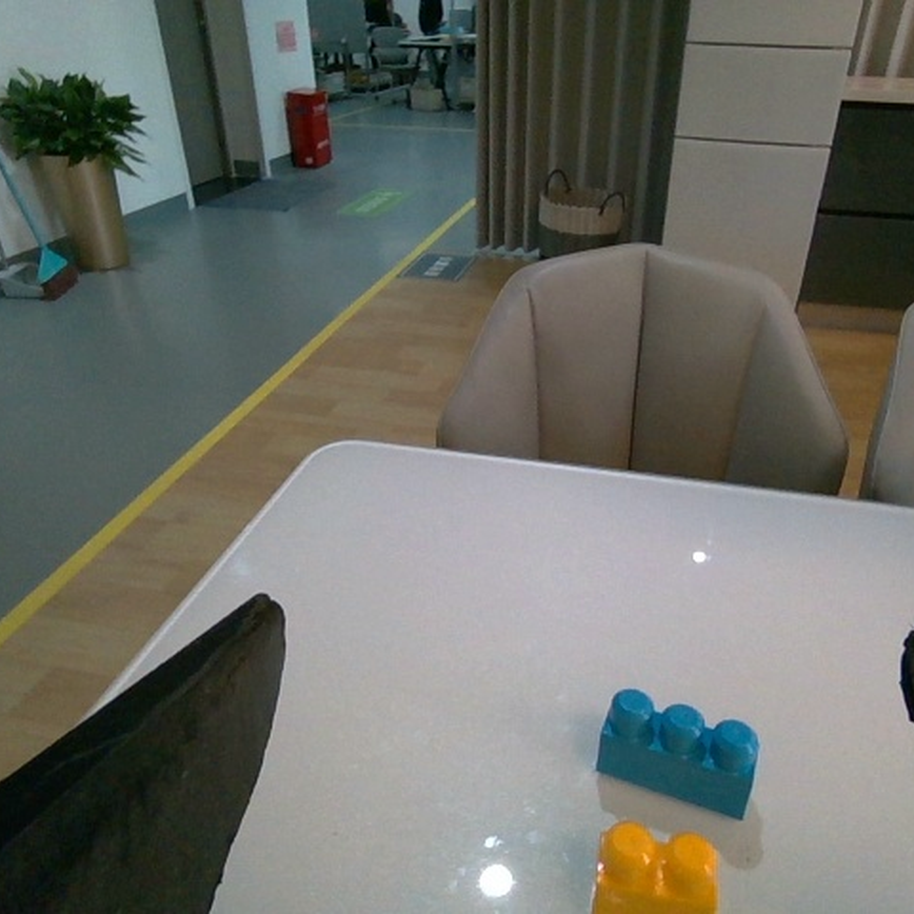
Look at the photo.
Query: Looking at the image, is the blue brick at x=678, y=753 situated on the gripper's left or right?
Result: Right
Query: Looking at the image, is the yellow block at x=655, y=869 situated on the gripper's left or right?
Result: Right
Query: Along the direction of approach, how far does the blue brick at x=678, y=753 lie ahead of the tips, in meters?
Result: 0.227 meters
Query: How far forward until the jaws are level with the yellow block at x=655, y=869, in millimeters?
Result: 151 millimeters
